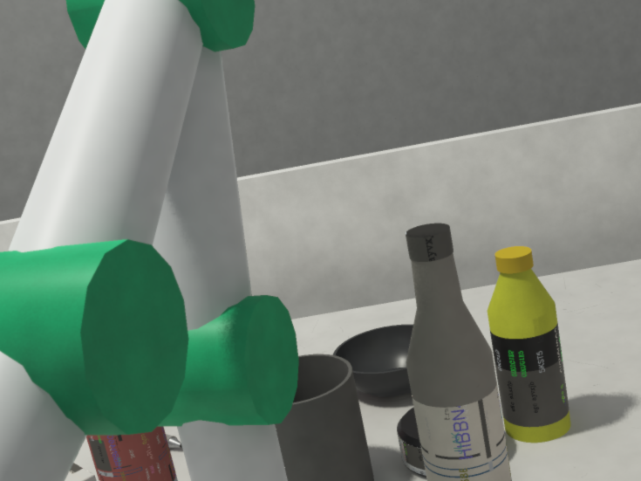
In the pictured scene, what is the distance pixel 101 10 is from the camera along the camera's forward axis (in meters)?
0.49

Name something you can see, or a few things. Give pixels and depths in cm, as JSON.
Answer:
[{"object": "bottle", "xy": [527, 351], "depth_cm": 74.0}]

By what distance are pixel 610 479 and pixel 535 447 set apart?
7.8cm

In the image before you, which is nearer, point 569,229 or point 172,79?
point 172,79

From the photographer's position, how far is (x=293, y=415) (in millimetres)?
693

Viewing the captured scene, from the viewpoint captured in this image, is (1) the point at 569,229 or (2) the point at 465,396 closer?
(2) the point at 465,396

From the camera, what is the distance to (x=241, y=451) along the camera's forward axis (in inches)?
20.97

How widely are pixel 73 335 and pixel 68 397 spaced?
2.5cm

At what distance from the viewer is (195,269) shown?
0.51 meters

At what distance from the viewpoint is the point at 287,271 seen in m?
1.24

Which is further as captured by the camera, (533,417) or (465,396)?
(533,417)

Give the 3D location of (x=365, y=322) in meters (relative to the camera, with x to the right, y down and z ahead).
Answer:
(0.055, 0.099, 1.099)

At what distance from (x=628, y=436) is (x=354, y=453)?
22.8cm

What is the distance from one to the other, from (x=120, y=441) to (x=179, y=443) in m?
0.17

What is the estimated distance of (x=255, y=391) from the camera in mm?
506

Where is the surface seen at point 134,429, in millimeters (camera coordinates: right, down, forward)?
(-71, 72, 346)

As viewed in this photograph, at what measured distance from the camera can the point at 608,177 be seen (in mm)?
1188

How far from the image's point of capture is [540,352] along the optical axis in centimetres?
74.0
